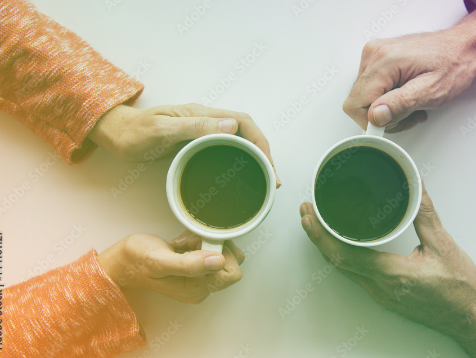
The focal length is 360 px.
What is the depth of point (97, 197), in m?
0.369
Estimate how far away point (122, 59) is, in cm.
37.5
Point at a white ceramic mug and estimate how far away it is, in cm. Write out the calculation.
Pixel: (403, 162)
Opposite edges: (369, 123), (395, 238)
Span in pixels = sqrt((395 - 369)^2 + (238 - 123)^2) = 118 px
True span ≈ 9.3 cm
Depth = focal length * true span / span in pixels = 360 * 9.3 / 118 = 28.4 cm
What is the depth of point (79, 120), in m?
0.335
